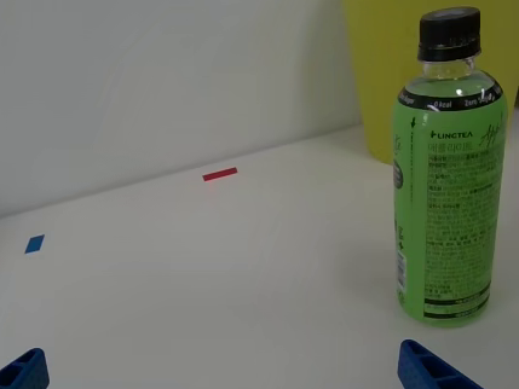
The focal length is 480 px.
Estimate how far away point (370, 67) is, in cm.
50.0
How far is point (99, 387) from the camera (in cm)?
35.6
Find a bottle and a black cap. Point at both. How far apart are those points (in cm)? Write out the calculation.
Bottle: pixel (449, 137), depth ≈ 25.9 cm
Black cap: pixel (455, 32), depth ≈ 24.3 cm
Difference across the image ≈ 5.2 cm
Depth difference = 25.9 − 24.3 = 1.6 cm
Straight-line distance = √(difference across the image² + depth difference²) = √(5.2² + 1.6²) = 5.4 cm
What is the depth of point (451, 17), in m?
0.24
